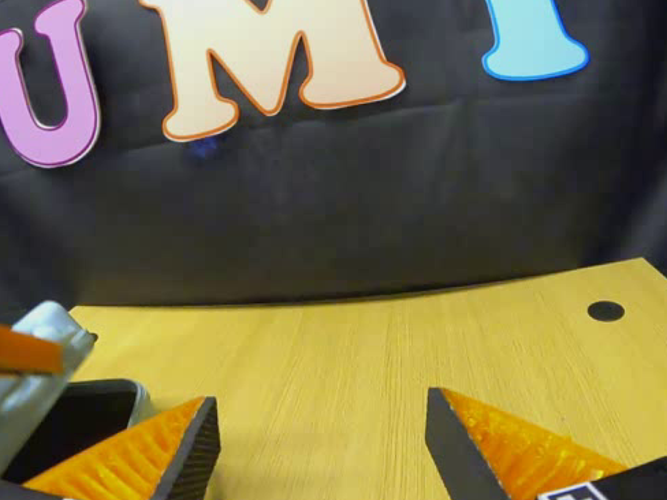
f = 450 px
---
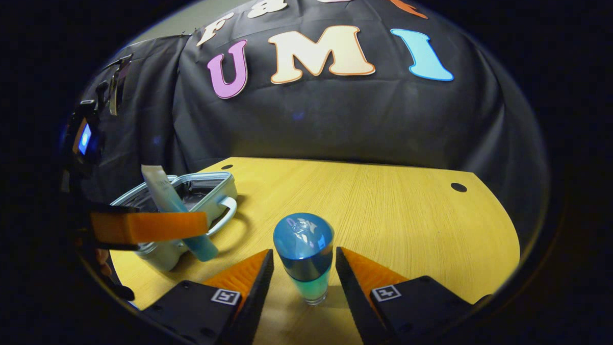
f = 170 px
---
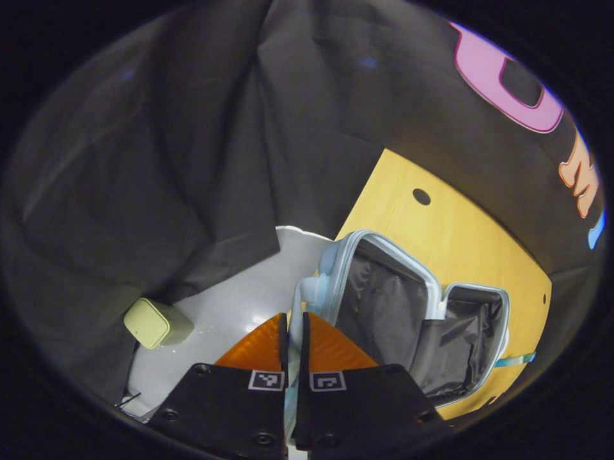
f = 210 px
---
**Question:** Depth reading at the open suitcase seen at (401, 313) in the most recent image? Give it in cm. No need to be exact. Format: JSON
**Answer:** {"value_cm": 26}

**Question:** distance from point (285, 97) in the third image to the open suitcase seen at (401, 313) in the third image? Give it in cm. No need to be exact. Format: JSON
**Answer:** {"value_cm": 61}

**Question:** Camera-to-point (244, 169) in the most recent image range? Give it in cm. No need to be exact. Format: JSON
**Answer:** {"value_cm": 59}

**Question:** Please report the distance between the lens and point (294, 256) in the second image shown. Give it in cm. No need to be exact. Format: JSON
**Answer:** {"value_cm": 8}

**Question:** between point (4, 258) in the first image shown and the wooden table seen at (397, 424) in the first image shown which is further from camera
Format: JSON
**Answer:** {"value": "point (4, 258) in the first image shown"}

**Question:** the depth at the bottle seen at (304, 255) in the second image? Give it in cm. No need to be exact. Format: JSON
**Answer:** {"value_cm": 8}

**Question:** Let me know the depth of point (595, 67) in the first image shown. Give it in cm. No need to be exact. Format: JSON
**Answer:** {"value_cm": 56}

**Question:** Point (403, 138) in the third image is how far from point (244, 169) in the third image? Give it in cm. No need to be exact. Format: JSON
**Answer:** {"value_cm": 48}

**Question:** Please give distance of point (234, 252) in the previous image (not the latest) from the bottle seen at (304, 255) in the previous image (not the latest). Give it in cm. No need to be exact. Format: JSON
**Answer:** {"value_cm": 22}

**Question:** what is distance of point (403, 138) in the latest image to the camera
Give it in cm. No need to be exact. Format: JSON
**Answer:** {"value_cm": 46}

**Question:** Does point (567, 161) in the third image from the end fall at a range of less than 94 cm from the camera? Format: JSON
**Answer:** {"value": true}

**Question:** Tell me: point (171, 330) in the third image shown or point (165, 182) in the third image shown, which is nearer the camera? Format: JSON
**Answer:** {"value": "point (165, 182) in the third image shown"}

